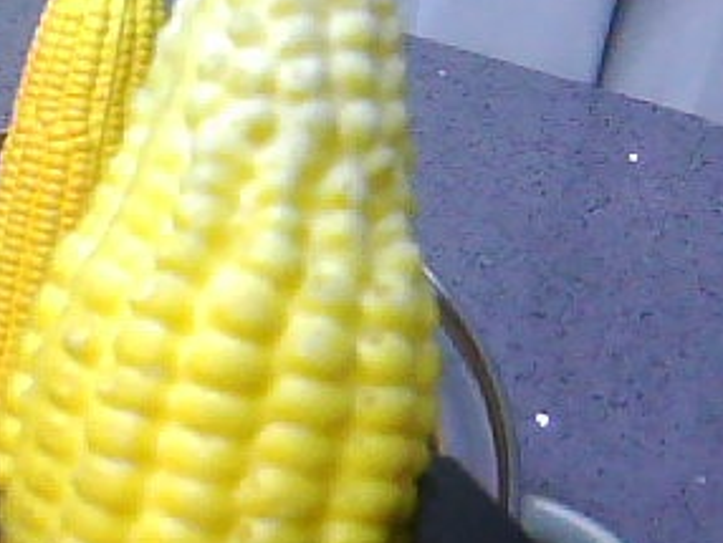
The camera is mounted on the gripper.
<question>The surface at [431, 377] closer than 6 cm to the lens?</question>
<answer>Nope</answer>
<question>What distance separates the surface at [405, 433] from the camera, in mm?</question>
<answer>108 mm</answer>
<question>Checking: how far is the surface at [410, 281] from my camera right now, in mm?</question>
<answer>109 mm</answer>
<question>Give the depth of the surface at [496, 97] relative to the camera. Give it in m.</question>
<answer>0.65 m</answer>
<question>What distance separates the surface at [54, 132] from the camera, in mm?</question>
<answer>333 mm</answer>
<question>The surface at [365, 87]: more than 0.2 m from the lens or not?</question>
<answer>Nope</answer>
